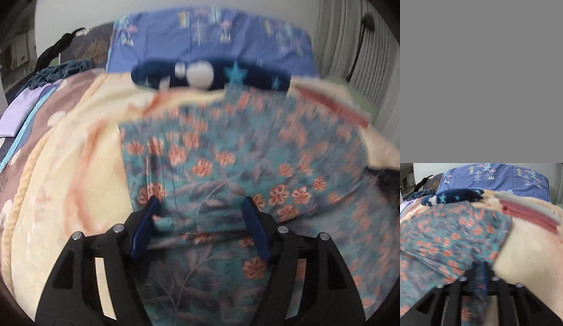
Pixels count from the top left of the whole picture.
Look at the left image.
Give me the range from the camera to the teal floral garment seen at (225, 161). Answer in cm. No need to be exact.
15 cm.

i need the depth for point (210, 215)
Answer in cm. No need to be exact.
10 cm.

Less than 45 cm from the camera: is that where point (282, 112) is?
Yes.

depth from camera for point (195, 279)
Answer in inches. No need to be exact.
3 in.

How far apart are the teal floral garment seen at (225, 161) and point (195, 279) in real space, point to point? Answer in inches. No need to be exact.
4 in.

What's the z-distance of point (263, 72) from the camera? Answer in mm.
270 mm.

